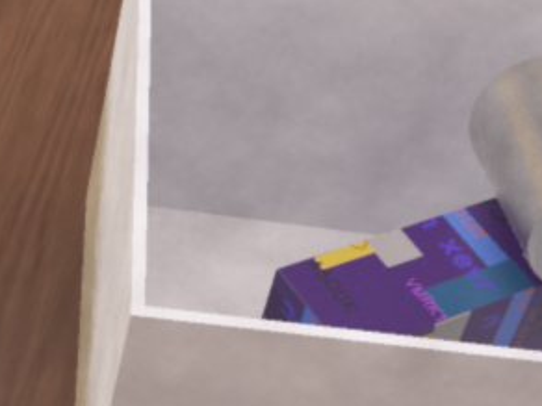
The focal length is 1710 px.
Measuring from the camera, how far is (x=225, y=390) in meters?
0.74

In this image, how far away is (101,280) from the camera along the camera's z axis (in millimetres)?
878

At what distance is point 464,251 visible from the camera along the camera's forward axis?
2.818 ft

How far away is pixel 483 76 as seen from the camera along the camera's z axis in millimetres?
1006

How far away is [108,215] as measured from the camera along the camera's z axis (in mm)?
882

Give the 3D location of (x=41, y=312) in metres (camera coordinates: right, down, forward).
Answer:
(-0.132, 0.063, 0.992)

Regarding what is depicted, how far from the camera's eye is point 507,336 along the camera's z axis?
87.2 centimetres

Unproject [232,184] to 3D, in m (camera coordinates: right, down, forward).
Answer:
(-0.023, -0.011, 1.059)

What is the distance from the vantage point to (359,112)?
1022mm

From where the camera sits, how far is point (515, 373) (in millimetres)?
740

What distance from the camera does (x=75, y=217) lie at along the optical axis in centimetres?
105.3
